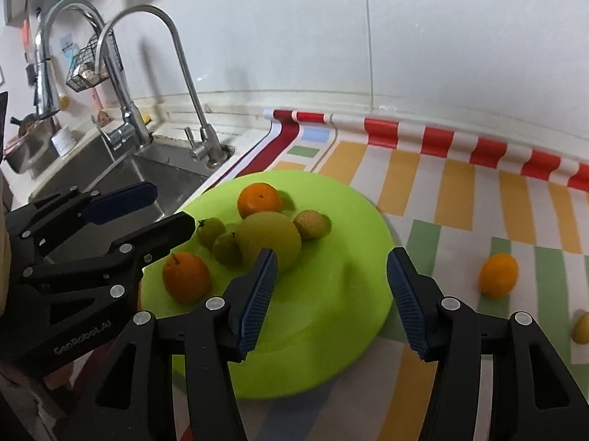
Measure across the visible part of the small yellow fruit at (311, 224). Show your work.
True size ≈ 2.6 cm
Edges: (303, 210), (318, 237)
Size in pixels = √((318 − 303)² + (237 − 210)²) = 31 px
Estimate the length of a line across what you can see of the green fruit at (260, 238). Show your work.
True size ≈ 5.1 cm
Edges: (235, 235), (301, 245)
Size in pixels = √((301 − 235)² + (245 − 235)²) = 67 px
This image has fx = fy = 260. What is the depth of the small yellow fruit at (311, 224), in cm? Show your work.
Depth = focal length × true size ÷ size in pixels = 260 × 2.6 ÷ 31 = 21.8 cm
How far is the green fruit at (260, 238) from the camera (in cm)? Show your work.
Depth = focal length × true size ÷ size in pixels = 260 × 5.1 ÷ 67 = 19.8 cm
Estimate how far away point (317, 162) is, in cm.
32.2
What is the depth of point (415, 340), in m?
0.067
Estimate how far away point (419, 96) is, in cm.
29.4
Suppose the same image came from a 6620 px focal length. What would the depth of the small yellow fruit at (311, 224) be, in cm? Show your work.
Depth = focal length × true size ÷ size in pixels = 6620 × 2.6 ÷ 31 = 555.2 cm
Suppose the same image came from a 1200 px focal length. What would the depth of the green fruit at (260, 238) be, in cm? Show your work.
Depth = focal length × true size ÷ size in pixels = 1200 × 5.1 ÷ 67 = 91.3 cm
